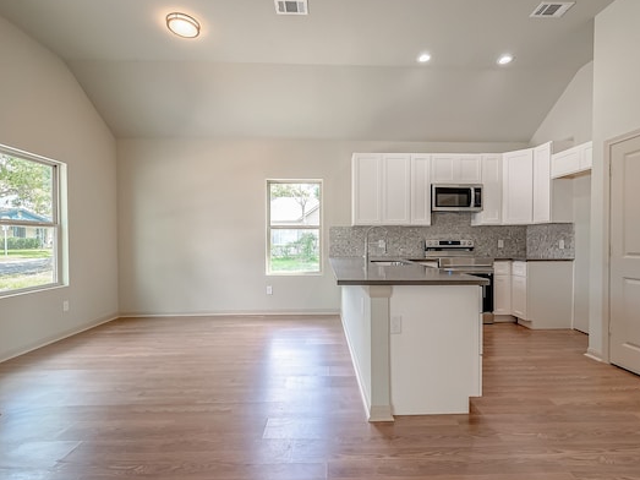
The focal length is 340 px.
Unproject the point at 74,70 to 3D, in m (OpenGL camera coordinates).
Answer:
(-2.97, 2.05, -4.25)

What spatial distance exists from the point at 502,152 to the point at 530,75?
47.5 inches

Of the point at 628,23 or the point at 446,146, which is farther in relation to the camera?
the point at 446,146

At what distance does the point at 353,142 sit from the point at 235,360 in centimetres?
352

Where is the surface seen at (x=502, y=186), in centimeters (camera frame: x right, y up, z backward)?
(263, 76, -478)

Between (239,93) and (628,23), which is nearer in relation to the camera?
(628,23)

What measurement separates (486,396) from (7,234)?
4674mm

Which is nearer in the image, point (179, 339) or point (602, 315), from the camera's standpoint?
point (602, 315)

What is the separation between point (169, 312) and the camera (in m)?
5.15

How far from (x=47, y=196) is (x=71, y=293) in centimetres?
117

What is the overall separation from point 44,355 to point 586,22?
637 centimetres

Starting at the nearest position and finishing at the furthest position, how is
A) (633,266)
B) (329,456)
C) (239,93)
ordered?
1. (329,456)
2. (633,266)
3. (239,93)

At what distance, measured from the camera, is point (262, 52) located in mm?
3887

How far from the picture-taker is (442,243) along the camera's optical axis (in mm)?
5075

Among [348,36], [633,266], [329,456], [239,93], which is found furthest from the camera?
[239,93]

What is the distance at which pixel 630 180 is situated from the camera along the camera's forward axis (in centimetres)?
281

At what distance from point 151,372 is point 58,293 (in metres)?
1.95

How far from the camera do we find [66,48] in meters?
3.89

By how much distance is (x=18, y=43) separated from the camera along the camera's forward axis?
11.6 ft

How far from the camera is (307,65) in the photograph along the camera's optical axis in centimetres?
415

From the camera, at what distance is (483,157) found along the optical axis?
4789mm

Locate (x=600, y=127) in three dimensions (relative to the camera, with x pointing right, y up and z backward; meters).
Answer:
(2.69, 1.07, -3.15)

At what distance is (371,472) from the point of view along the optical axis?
1.63m
